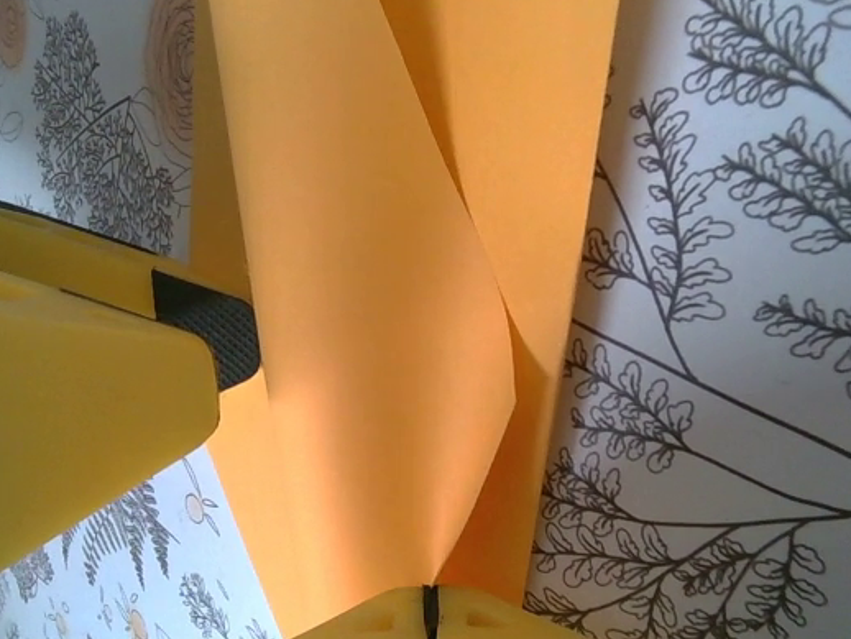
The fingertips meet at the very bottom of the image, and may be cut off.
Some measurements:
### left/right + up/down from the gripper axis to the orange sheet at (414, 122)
Left: 0.2 centimeters / up: 6.6 centimeters.

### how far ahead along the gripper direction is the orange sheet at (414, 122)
Roughly 2.6 centimeters.

